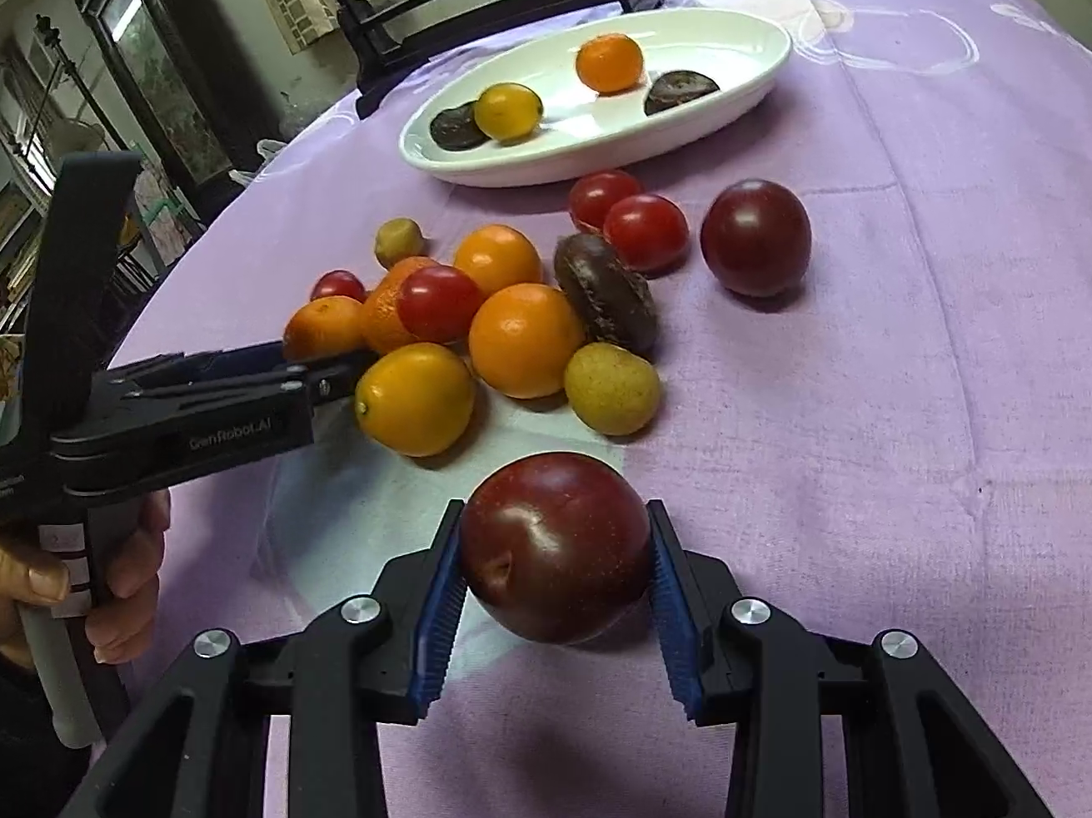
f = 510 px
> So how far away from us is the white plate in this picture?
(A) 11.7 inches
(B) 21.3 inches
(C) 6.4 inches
(A)
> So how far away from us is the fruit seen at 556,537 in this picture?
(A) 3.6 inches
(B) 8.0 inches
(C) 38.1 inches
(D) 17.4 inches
(A)
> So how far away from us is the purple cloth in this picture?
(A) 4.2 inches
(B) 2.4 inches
(A)
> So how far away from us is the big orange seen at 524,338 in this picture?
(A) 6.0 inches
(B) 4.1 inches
(A)
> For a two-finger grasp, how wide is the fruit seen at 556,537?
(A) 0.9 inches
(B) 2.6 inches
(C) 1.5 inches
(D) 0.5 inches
(C)
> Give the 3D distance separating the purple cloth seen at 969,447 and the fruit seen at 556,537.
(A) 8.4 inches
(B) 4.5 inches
(B)
